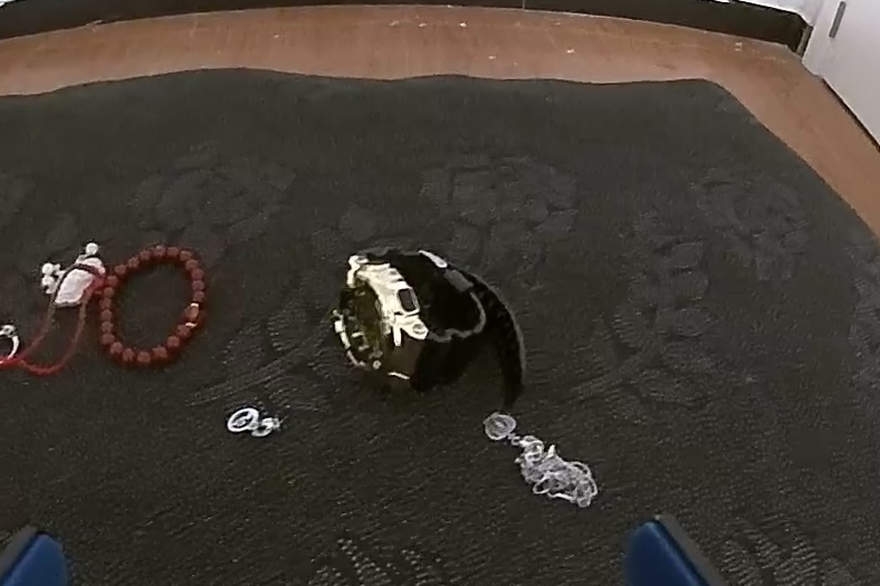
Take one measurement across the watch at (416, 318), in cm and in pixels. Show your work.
Real size ≈ 8.3 cm
Endpoints: (339, 297), (523, 349)
Size in the image = sqrt((523 - 339)^2 + (349 - 297)^2) = 191 px
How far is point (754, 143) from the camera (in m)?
0.416
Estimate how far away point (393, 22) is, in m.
1.418
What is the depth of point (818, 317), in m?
0.315
